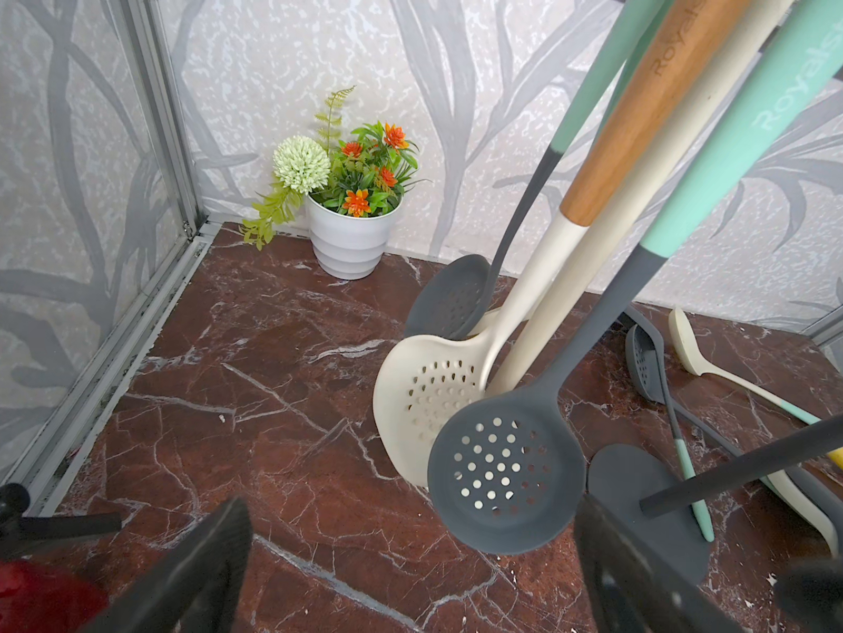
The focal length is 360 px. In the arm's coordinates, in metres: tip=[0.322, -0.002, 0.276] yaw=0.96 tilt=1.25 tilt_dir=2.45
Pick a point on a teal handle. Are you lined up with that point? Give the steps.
Teal handle: at (829, 27)
Where the gripper would land if lowered vertically: (334, 624)
Gap right in the image ≈ 0.091 m
Gap up in the image ≈ 0.091 m
Image right, in the arm's axes = (cos(yaw), sin(yaw)) = (cos(0.96), sin(0.96)) = (0.574, 0.819)
Image up, in the arm's axes = (-sin(yaw), cos(yaw)) = (-0.819, 0.574)
Move = gap right × image right + gap up × image up = 0.091 × (0.574, 0.819) + 0.091 × (-0.819, 0.574) = (-0.022, 0.127) m
Target = tip + move = (0.322, -0.002) + (-0.022, 0.127) = (0.300, 0.125) m
Length of the move = √((-0.022)² + 0.127²) = 0.129 m
Lined up (within 0.02 m)? 0.129 ≥ 0.02, so no
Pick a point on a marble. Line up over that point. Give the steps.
Marble: at (242, 414)
Where the gripper would land if lowered vertically: (334, 624)
Gap right in the image ≈ -0.119 m
Gap up in the image ≈ 0.156 m
Image right, in the arm's axes = (cos(yaw), sin(yaw)) = (cos(0.96), sin(0.96)) = (0.574, 0.819)
Image up, in the arm's axes = (-sin(yaw), cos(yaw)) = (-0.819, 0.574)
Move = gap right × image right + gap up × image up = -0.119 × (0.574, 0.819) + 0.156 × (-0.819, 0.574) = (-0.196, -0.008) m
Target = tip + move = (0.322, -0.002) + (-0.196, -0.008) = (0.126, -0.010) m
Length of the move = √((-0.196)² + (-0.008)²) = 0.196 m
Lined up to begin with (within 0.02 m)? 0.196 ≥ 0.02, so no
